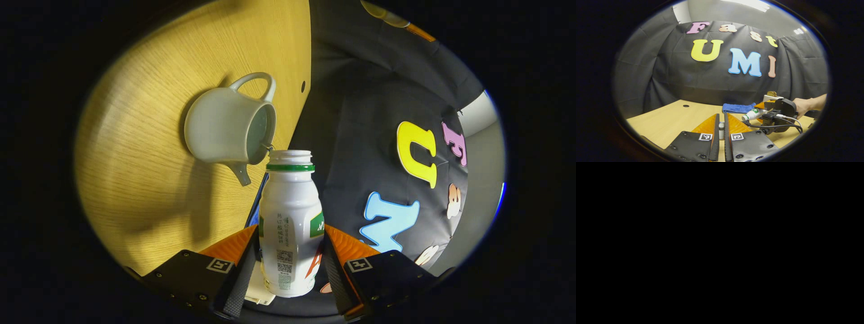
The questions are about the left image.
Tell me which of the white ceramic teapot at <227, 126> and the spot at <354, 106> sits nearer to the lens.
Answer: Should be the white ceramic teapot at <227, 126>.
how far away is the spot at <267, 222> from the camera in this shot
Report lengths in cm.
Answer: It's roughly 10.1 cm from the lens.
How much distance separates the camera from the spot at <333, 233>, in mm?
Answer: 115 mm from the camera.
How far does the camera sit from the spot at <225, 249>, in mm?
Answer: About 85 mm from the camera.
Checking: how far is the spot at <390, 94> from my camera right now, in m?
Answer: Maybe 0.666 m.
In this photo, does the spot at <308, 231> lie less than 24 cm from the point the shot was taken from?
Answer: Yes
